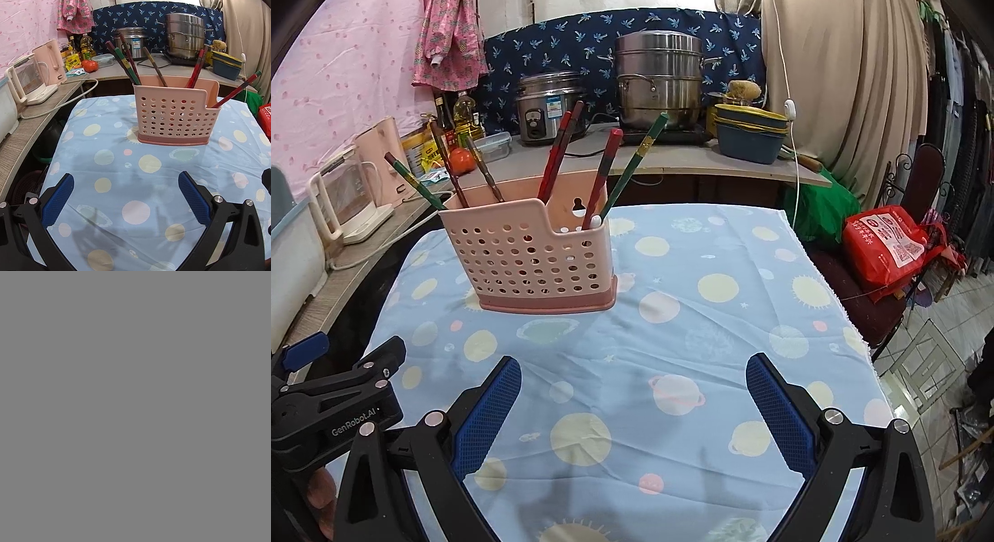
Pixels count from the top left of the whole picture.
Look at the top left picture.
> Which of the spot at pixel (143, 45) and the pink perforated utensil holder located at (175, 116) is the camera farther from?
spot at pixel (143, 45)
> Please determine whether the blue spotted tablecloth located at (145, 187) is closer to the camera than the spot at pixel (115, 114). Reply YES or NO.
YES
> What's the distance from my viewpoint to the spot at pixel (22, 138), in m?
0.27
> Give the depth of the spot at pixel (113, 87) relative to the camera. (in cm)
74
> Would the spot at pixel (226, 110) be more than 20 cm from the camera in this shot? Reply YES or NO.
YES
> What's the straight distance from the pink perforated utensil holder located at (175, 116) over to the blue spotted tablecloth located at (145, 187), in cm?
15
